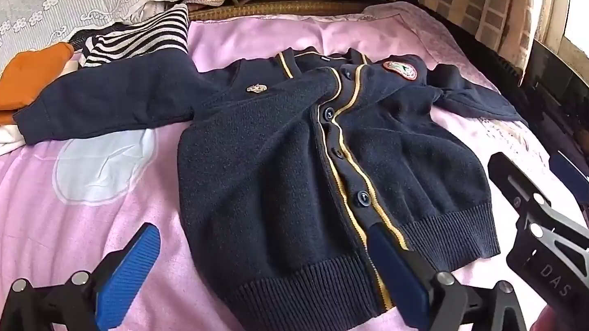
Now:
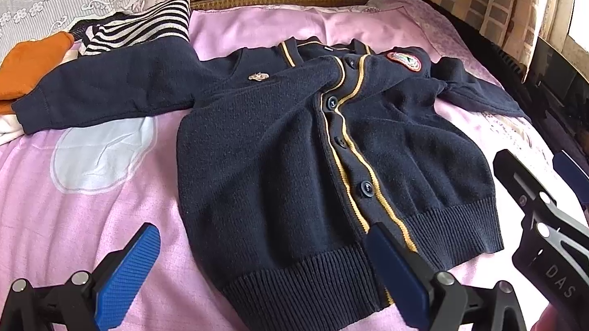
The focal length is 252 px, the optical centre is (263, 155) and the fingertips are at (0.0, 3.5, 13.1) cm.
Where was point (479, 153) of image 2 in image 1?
[475, 159]
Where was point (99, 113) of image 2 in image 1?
[100, 125]
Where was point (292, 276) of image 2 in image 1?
[291, 284]
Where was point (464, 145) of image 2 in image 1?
[460, 152]
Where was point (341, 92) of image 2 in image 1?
[337, 103]
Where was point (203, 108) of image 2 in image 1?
[202, 121]
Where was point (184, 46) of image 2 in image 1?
[182, 58]
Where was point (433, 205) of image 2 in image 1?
[430, 212]
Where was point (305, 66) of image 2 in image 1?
[302, 78]
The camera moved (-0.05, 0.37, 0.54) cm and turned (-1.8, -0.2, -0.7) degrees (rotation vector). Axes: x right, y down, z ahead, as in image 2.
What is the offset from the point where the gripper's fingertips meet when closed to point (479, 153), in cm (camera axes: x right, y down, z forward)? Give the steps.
Same point in image 1: (475, 159)
Lens distortion: too large to triangulate
Depth by eye ≈ 19.1 cm
Right of the camera ≈ 22.7 cm
Down from the camera ≈ -0.3 cm
From the fingertips = (right, down, depth) - fingertips = (22.7, -0.3, 19.1) - (0.0, 3.5, 13.1) = (22.7, -3.8, 6.0) cm
Between the fingers? no
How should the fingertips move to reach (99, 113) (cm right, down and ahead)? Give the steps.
Same point in image 1: (100, 125)
Lens distortion: too large to triangulate
Depth by eye ≈ 26.6 cm
Right of the camera ≈ -20.7 cm
Down from the camera ≈ -5.3 cm
From the fingertips = (right, down, depth) - fingertips = (-20.7, -5.3, 26.6) - (0.0, 3.5, 13.1) = (-20.7, -8.8, 13.5) cm
Between the fingers? no
